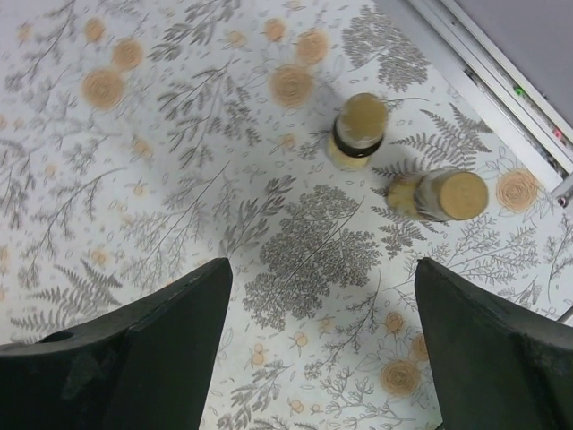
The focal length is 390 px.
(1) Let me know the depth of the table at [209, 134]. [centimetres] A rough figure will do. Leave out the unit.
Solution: 38
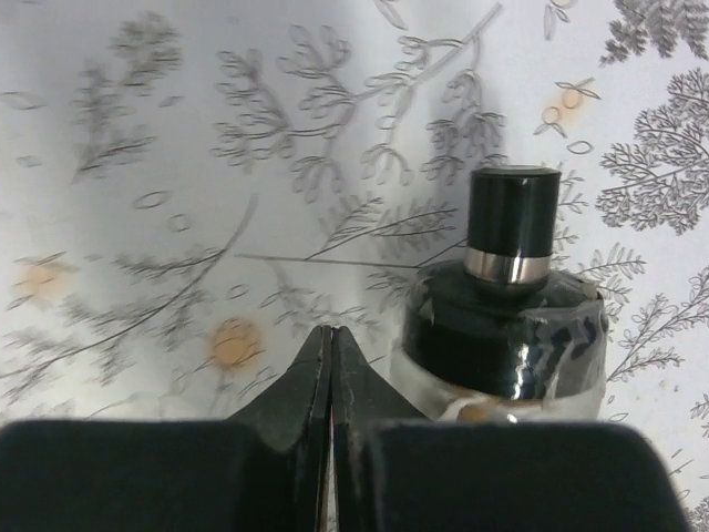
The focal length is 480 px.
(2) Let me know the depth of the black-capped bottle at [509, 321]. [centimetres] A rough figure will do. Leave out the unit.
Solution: 13
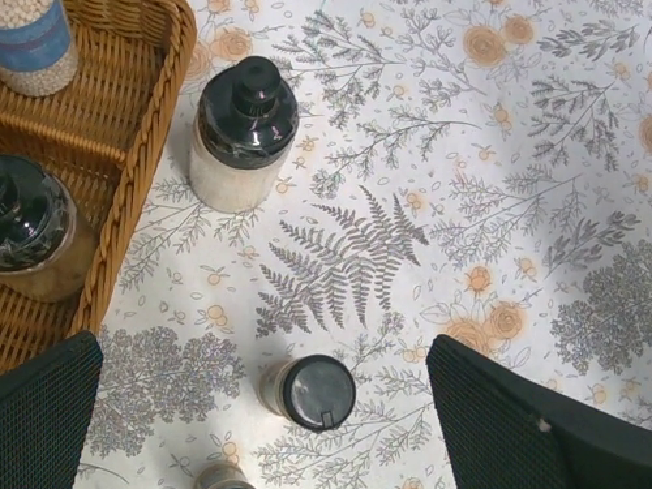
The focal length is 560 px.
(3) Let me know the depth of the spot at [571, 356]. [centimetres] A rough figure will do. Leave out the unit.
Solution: 47
